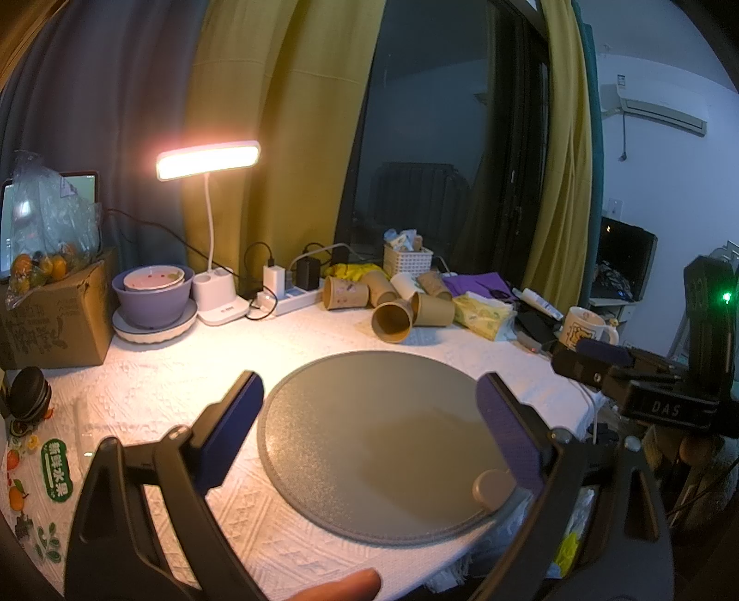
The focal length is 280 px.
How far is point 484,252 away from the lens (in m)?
1.21

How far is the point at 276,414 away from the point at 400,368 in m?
0.21

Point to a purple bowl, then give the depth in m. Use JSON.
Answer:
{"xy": [153, 296], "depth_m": 0.358}

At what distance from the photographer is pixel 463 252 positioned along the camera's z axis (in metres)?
1.18

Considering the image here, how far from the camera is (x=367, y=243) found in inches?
30.84

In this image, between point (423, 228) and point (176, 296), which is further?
point (423, 228)

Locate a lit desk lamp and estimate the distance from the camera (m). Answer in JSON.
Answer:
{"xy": [208, 160], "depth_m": 0.324}

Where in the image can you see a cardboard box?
(51,315)

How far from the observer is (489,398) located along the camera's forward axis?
3.90 inches

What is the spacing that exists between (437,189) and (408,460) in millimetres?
959

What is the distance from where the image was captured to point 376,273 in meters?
0.66

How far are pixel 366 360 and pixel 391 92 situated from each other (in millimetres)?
829

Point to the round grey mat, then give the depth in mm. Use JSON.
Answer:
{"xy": [370, 444], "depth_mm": 287}

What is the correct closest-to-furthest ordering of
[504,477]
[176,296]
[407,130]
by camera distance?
[504,477]
[176,296]
[407,130]

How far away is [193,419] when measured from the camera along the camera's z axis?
0.27m

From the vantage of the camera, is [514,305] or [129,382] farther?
[514,305]

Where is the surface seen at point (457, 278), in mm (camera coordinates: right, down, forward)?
(253, -63, 773)

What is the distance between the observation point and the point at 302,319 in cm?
56.0

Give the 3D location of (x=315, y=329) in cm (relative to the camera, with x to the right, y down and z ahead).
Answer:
(-9.8, 5.5, 52.7)

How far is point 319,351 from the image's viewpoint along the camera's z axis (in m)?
0.46

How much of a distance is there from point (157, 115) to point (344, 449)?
0.63 metres
